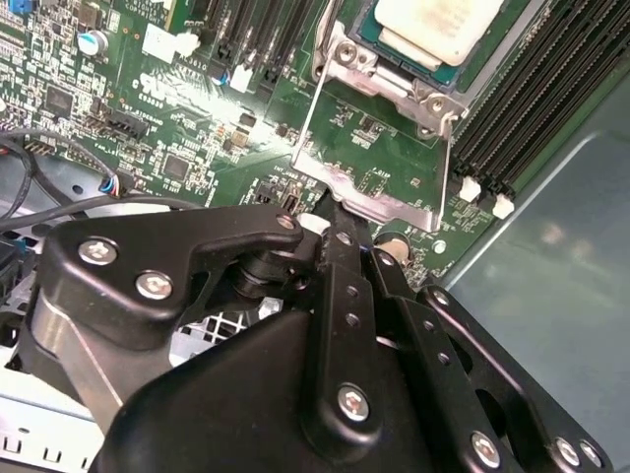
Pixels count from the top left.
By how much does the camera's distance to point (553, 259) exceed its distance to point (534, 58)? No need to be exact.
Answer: Around 4 cm, I think.
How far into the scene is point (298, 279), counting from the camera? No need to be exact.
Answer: The camera is 11 cm from point (298, 279).
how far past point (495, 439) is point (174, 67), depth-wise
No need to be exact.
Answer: Approximately 10 cm.
